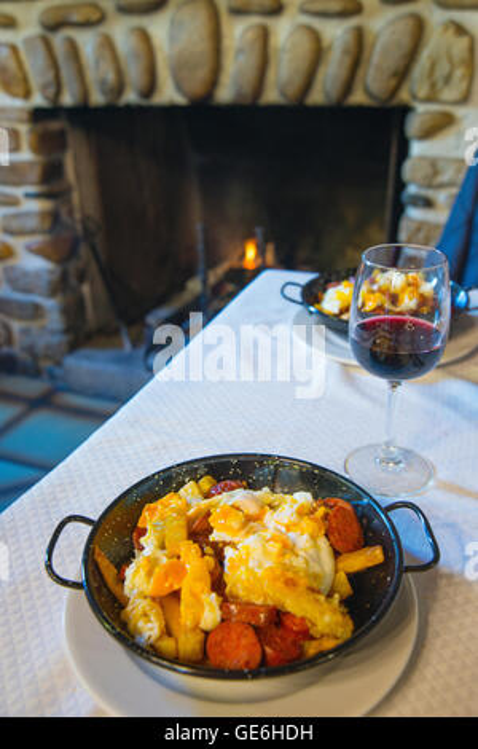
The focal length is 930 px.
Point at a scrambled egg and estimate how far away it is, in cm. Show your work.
Location: (249, 571)
Opposite edges: (125, 576), (333, 555)
Size in the image = sqrt((333 - 125)**2 + (576 - 555)**2) = 209 px
Actual size ~ 13.7 cm
Distance from the camera = focal length * actual size / size in the image = 930 * 13.7 / 209 = 61.0 cm
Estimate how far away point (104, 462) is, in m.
0.82
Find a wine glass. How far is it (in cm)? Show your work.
Location: (397, 349)
Opposite edges: (387, 496), (407, 244)
Size in the image = sqrt((407 - 387)**2 + (496 - 244)**2) = 253 px
Actual size ~ 21.1 cm
Distance from the camera = focal length * actual size / size in the image = 930 * 21.1 / 253 = 77.6 cm
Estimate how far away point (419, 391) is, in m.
0.93
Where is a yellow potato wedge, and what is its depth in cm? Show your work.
Location: (110, 576)
Opposite edges: (94, 545), (126, 604)
Size in the image = sqrt((126 - 94)**2 + (604 - 545)**2) = 67 px
Actual size ~ 4.5 cm
Distance from the camera = focal length * actual size / size in the image = 930 * 4.5 / 67 = 62.5 cm
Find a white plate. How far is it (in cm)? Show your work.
Location: (309, 701)
Opposite edges: (77, 673), (405, 666)
Size in the image = sqrt((405 - 77)**2 + (673 - 666)**2) = 328 px
Actual size ~ 20.7 cm
Distance from the camera = focal length * actual size / size in the image = 930 * 20.7 / 328 = 58.7 cm
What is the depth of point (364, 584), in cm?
62.3
